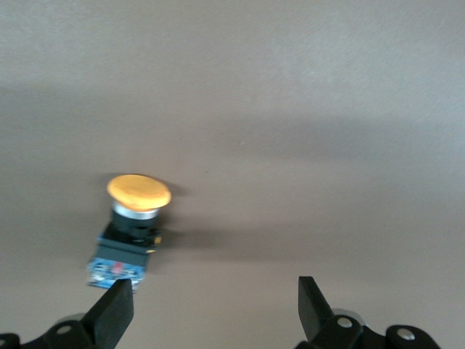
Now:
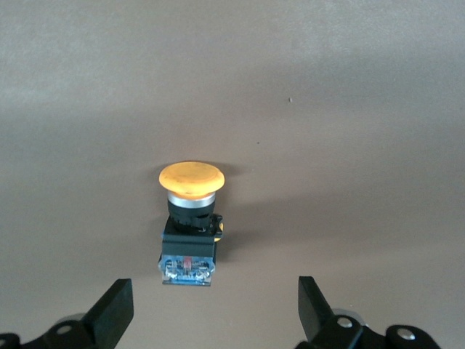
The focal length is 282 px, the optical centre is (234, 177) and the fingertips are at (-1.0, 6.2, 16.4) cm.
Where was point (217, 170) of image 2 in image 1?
[165, 188]
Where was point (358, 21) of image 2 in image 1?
[308, 93]
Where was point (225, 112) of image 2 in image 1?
[182, 139]
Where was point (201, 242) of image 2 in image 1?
[135, 251]
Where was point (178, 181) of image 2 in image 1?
[126, 192]
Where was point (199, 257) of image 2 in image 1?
[130, 264]
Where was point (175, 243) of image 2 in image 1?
[110, 248]
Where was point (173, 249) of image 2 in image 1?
[106, 253]
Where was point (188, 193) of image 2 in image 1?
[133, 205]
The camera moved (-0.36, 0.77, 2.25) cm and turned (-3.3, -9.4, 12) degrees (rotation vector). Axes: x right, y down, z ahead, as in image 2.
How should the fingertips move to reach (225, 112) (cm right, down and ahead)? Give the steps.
Same point in image 1: (182, 139)
Lens distortion: small
With the camera's turn undone = (182, 139) rotated by (3.3, 9.4, -12) degrees = (220, 130)
Parallax in y = 130 - 112 = 18 px
Pixels from centre = 130 - 177 = -47 px
Depth = (focal length * move down - pixels from centre * move ahead) / parallax = (282 * 0.77 - (-47) * 2.25) / 18 = (217.14 - (-105.75)) / 18 = 322.89 / 18 = 17.9 cm
Right of the camera = (x - centre x) * depth / focal length = (225 - 234) * 17.9 / 282 = -0.6 cm
Down from the camera = (y - centre y) * depth / focal length = (112 - 177) * 17.9 / 282 = -4.1 cm
Offset = (right, down, depth) - fingertips = (-0.6, -4.1, 17.9) - (-1.0, 6.2, 16.4) = (0.4, -10.3, 1.5) cm
Is that point where the fingertips would close? no
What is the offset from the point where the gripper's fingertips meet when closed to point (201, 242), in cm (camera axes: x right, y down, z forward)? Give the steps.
Same point in image 1: (135, 251)
Lens distortion: small
With the camera's turn undone = (135, 251) rotated by (3.3, 9.4, -12) degrees = (200, 245)
Parallax in y = 245 - 242 = 3 px, too small to triangulate
Depth ≈ 17.8 cm
Right of the camera = (x - centre x) * depth / focal length = (201 - 234) * 17.8 / 282 = -2.1 cm
Down from the camera = (y - centre y) * depth / focal length = (242 - 177) * 17.8 / 282 = 4.1 cm
Offset = (right, down, depth) - fingertips = (-2.1, 4.1, 17.8) - (-1.0, 6.2, 16.4) = (-1.1, -2.1, 1.4) cm
Is that point where the fingertips would close? no
